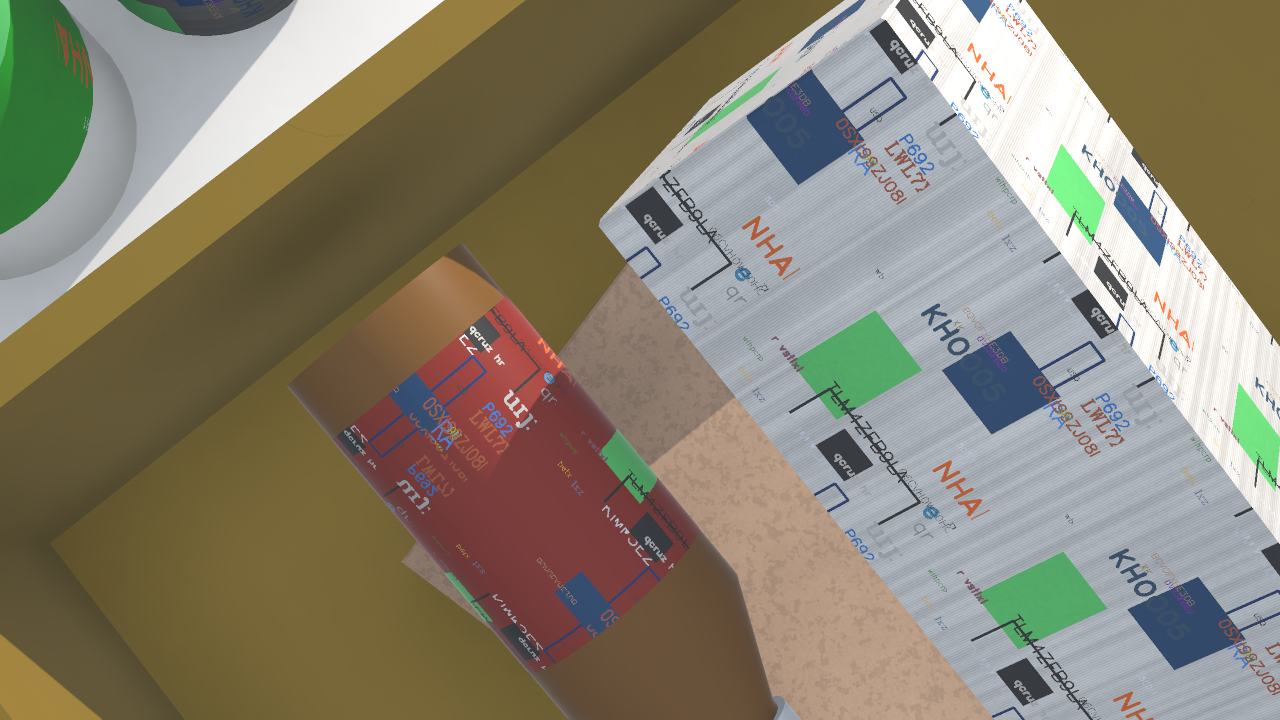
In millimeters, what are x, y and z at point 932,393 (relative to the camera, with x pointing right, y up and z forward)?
(53, -6, 335)

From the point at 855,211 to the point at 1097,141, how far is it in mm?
63

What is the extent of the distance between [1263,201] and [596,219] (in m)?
0.176

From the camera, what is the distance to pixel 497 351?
0.390m

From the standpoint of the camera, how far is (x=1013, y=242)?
12.46 inches

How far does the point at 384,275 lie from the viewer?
0.481 metres

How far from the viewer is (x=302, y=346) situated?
483mm

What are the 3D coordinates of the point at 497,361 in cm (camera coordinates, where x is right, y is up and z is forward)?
(-3.0, 0.0, 38.9)

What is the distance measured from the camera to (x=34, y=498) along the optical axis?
432 mm

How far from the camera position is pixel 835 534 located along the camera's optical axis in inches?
17.41

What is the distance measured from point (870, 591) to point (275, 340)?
0.158 m

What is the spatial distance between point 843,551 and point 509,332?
0.103 metres

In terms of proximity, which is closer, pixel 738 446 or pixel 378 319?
pixel 378 319

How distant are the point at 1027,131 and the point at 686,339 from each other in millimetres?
136

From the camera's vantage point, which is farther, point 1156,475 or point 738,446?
point 738,446

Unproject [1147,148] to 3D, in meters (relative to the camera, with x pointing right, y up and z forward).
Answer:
(0.134, 0.056, 0.490)

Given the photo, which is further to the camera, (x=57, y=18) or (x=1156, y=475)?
(x=57, y=18)

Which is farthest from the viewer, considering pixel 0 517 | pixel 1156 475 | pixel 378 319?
pixel 0 517

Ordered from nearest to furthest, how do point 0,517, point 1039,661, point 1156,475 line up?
point 1156,475, point 1039,661, point 0,517

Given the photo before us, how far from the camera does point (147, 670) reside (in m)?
0.471

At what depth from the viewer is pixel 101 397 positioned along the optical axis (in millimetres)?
402

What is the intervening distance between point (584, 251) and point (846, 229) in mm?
169

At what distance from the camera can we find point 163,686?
47.1cm
